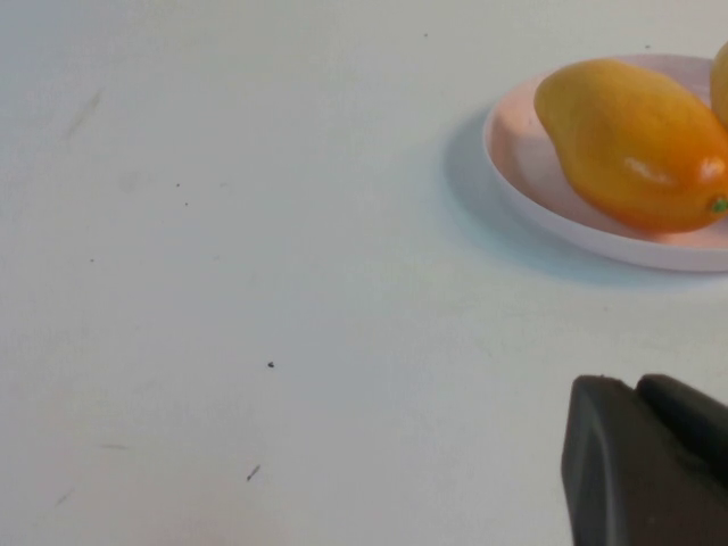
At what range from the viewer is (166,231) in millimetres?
384

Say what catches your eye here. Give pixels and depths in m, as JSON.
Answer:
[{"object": "pink plate", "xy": [535, 183], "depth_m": 0.375}]

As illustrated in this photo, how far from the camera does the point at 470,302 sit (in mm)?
315

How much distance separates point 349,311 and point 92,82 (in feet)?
1.15

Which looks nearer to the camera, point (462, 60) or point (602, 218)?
point (602, 218)

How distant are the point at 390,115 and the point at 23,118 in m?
0.27

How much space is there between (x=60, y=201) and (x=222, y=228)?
0.372 feet

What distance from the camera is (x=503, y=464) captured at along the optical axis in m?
0.25

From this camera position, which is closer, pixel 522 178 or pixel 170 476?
pixel 170 476

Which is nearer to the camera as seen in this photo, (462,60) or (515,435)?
(515,435)

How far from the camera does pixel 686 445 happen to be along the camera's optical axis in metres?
0.09

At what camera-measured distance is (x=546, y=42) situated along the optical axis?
0.50m

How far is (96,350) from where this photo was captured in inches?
12.58

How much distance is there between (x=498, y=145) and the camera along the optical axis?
15.48 inches

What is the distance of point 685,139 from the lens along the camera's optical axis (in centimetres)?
28.9

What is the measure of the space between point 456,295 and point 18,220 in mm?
266

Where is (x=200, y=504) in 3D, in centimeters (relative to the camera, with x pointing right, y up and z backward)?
(-5.8, -8.2, -25.3)

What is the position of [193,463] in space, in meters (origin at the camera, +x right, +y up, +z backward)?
(-0.064, -0.070, -0.267)
